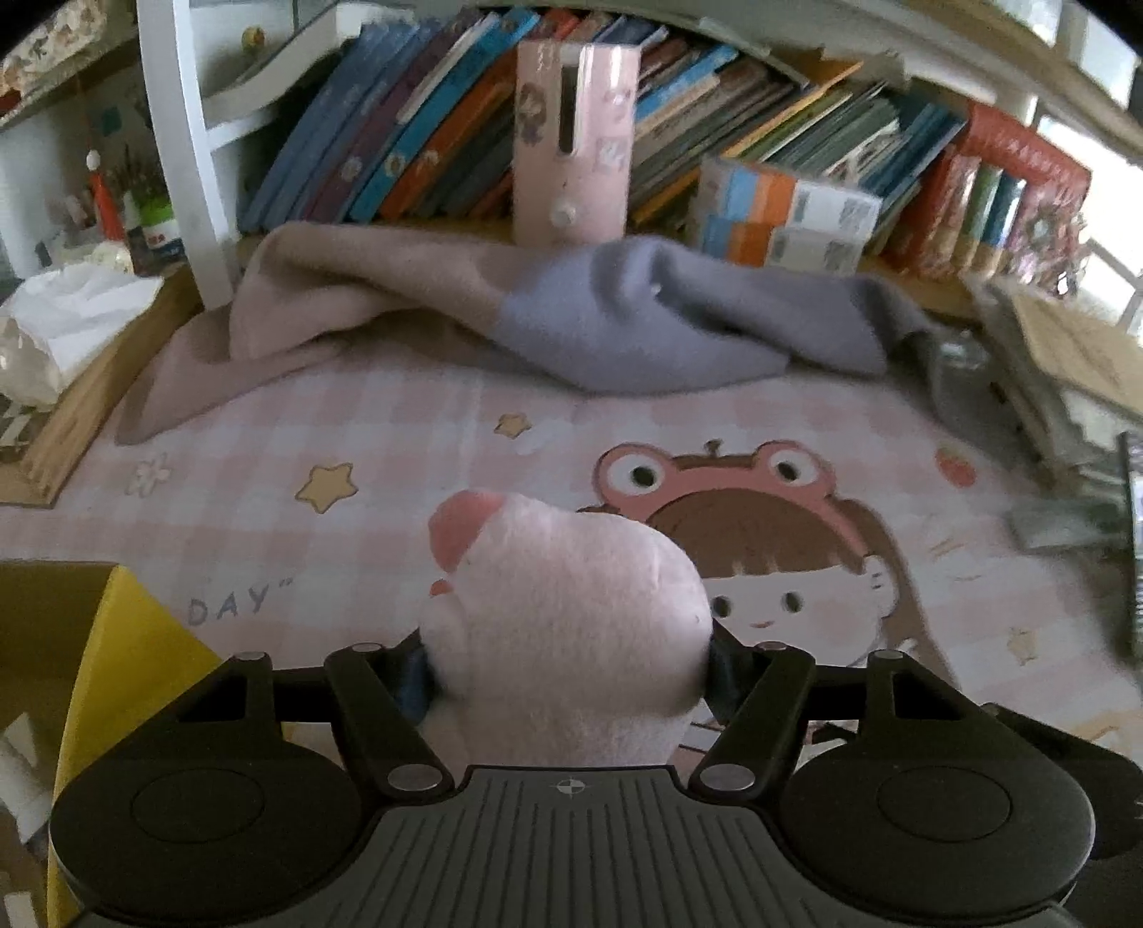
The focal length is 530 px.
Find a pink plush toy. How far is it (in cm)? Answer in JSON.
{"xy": [563, 613], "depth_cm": 10.9}
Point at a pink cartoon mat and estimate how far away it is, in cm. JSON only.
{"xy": [321, 427], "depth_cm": 30.0}
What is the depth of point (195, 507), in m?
0.256
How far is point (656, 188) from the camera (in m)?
0.390
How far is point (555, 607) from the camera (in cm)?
10.9
